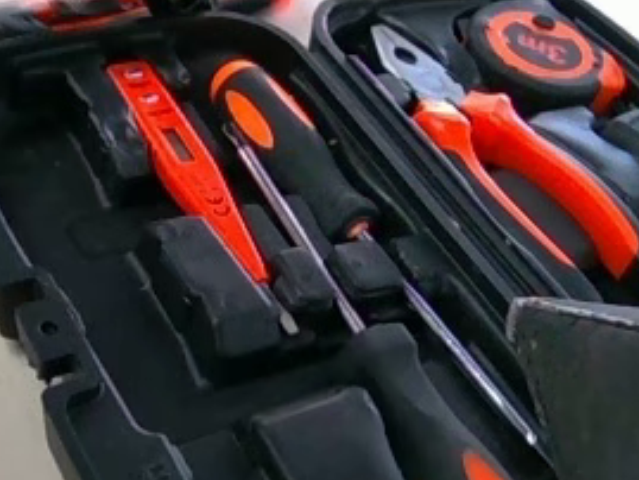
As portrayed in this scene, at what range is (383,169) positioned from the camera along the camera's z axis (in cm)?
31.4

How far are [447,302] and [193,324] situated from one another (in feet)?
0.261

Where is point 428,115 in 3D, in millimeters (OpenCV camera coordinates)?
(37, -43, 335)

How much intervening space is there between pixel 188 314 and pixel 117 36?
0.123 m

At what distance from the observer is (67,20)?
13.39 inches

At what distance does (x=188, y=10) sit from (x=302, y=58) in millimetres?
45

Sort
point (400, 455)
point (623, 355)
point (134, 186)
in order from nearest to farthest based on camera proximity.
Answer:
point (623, 355) < point (400, 455) < point (134, 186)

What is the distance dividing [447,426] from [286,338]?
0.049 metres

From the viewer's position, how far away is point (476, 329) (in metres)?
0.279

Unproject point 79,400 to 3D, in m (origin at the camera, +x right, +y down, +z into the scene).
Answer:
(-0.058, 0.039, 0.221)

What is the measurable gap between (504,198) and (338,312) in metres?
0.077

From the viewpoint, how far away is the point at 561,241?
0.316m

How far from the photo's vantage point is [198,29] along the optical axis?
13.50 inches

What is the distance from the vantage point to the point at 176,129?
0.997ft

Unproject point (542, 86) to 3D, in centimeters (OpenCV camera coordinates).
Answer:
(8.2, -5.7, 37.2)

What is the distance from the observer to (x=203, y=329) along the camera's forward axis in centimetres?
24.9

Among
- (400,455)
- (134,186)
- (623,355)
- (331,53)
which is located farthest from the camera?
(331,53)

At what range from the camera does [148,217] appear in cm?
28.9

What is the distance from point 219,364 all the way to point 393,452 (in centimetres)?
5.0

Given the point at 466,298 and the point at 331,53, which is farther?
the point at 331,53

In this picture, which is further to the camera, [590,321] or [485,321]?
[485,321]

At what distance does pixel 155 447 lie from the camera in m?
0.219

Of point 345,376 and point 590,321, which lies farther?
point 345,376
